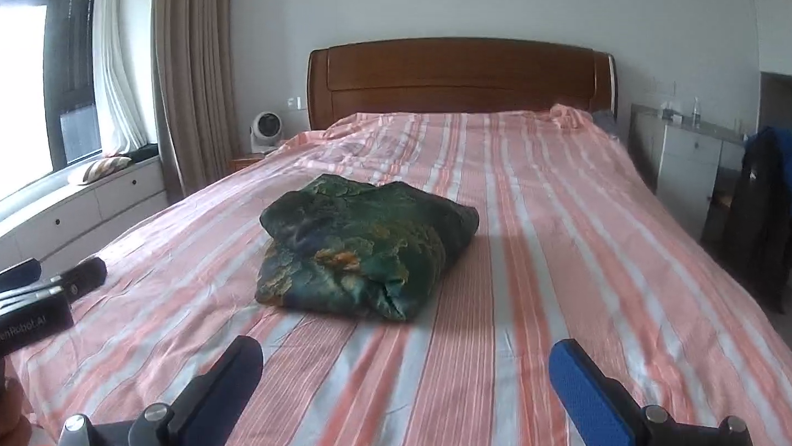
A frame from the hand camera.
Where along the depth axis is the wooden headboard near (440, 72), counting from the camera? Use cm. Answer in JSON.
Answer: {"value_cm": 163.2}
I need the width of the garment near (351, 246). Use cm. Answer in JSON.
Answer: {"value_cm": 28.2}
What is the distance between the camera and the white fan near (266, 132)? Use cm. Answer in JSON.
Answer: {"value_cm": 201.3}
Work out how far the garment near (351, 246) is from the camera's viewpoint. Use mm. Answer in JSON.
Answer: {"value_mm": 424}
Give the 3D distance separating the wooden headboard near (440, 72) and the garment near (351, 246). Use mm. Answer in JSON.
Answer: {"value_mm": 1527}
